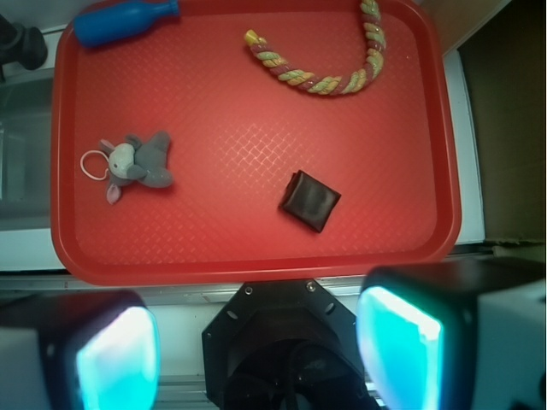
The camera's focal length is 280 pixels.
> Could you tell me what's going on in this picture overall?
The camera looks down on a few small objects spread out with plenty of space between them: a blue bottle-shaped item, a twisted rope, a gray plush animal and a dark brown block. Black gripper parts with glowing blue-green areas reach in along the bottom edge.
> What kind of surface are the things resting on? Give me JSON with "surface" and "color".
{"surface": "plastic tray with a textured base", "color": "red"}
> What's the camera depth reading for the point at (255,256), in mm?
about 275 mm
> Give the depth of the spot at pixel (141,280) relative to the camera. I need it in mm.
about 259 mm
> How far from the camera would you say the spot at pixel (44,37) is, in mm?
about 291 mm
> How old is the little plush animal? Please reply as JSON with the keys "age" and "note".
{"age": null, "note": "The photo can't show how old the plush animal is."}
